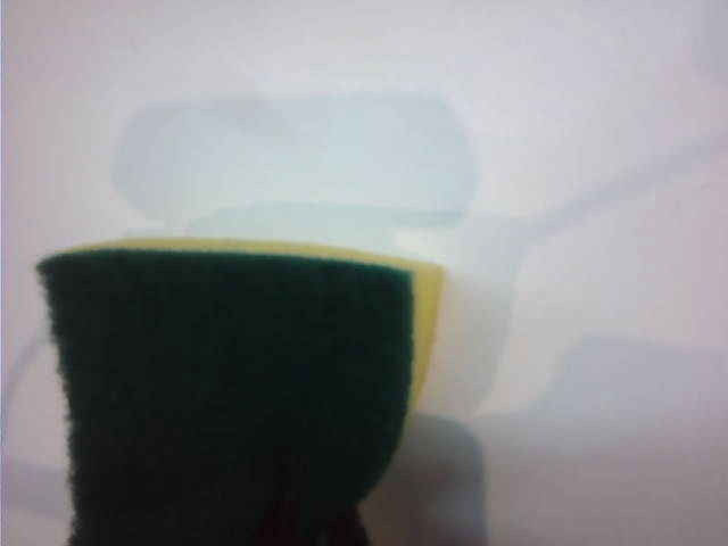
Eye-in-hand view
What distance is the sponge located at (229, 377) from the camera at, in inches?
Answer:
Maybe 3.5in.
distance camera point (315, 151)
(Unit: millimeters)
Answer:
I'd estimate 119mm.
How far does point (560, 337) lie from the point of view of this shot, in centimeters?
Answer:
I'd estimate 10.2cm.
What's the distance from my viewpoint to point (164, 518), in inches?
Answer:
Roughly 3.8in from the viewpoint.
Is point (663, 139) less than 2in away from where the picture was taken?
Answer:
No.
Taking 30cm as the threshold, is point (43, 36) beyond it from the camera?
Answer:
No.
